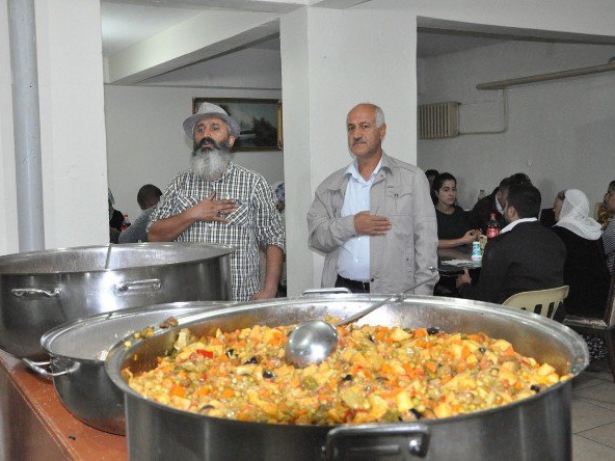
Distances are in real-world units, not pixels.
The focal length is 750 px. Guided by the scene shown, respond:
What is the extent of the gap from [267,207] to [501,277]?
1.36 metres

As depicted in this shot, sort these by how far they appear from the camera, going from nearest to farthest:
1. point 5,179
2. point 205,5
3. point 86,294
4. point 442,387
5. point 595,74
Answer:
point 442,387
point 86,294
point 5,179
point 205,5
point 595,74

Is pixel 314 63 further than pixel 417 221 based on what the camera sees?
Yes

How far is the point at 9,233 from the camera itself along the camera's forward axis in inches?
122

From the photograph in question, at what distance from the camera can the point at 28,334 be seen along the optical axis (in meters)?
1.69

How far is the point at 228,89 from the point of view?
9.39 metres

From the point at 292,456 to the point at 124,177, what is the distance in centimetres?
854

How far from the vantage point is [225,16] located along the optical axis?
4944 millimetres

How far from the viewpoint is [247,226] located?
2940 millimetres

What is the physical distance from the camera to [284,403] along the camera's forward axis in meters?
1.03

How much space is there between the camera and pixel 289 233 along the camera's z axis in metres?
4.37

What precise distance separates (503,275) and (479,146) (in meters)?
5.10

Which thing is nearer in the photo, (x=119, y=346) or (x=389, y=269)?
(x=119, y=346)

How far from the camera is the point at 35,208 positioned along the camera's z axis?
304 centimetres

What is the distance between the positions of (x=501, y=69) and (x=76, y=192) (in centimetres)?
614

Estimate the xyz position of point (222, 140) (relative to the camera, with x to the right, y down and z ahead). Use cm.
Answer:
(-35, -37, 304)

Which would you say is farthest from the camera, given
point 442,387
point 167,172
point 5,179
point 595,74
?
point 167,172

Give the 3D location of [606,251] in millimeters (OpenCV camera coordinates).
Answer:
(2026, 145, 5100)

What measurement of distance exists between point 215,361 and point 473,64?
26.0 feet

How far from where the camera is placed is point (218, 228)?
9.56ft

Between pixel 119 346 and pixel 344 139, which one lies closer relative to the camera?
pixel 119 346

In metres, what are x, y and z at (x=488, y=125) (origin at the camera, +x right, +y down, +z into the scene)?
(2.03, -1.18, 8.41)

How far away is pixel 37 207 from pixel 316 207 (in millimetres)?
1202
